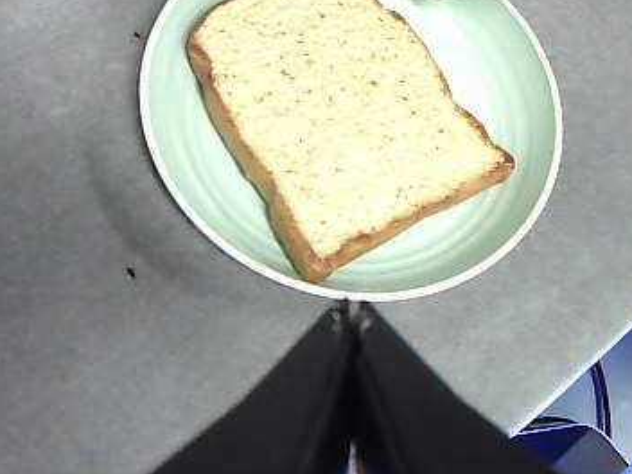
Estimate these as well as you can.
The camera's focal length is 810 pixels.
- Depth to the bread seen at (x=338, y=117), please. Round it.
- 15 inches.
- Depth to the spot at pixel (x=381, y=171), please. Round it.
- 14 inches.
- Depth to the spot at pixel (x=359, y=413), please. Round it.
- 4 inches.
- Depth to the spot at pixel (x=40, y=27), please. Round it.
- 15 inches.
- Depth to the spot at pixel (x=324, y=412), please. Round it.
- 4 inches.
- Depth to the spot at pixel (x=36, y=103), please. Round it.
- 15 inches.
